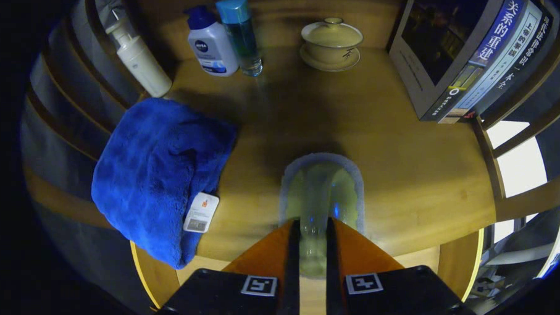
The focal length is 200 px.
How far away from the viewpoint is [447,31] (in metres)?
0.114

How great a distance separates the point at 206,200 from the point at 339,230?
0.451 ft

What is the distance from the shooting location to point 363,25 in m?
0.240

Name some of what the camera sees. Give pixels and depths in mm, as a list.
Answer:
- smooth wooden countertop [406,161]: 204 mm

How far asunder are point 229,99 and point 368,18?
0.266m

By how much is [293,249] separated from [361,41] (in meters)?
0.277

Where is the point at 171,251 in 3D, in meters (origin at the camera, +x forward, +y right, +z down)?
(0.152, -0.107, 0.102)

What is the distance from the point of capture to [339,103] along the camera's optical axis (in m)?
0.249

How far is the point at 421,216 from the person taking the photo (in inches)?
6.94

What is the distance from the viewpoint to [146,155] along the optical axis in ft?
0.554

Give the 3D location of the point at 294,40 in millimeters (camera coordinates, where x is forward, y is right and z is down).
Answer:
(293, 16, -230)

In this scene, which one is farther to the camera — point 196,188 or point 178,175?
point 196,188

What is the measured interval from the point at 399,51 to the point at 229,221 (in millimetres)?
365

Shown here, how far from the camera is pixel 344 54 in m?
0.227

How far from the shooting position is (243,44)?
229 mm

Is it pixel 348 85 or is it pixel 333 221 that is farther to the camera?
pixel 348 85

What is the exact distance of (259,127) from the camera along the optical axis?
25.0 cm

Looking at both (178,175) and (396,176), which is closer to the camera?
(178,175)
